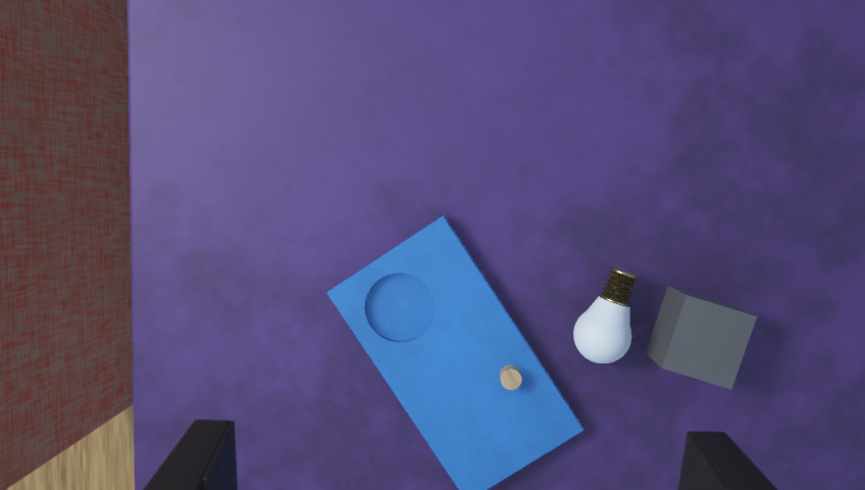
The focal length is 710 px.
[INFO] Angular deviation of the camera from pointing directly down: 6°
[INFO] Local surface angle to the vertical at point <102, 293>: 0°
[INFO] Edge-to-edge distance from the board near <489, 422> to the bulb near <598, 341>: 0.7 inches
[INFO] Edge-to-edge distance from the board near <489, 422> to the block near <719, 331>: 1.7 inches
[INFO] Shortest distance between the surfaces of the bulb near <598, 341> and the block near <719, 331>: 0.5 inches
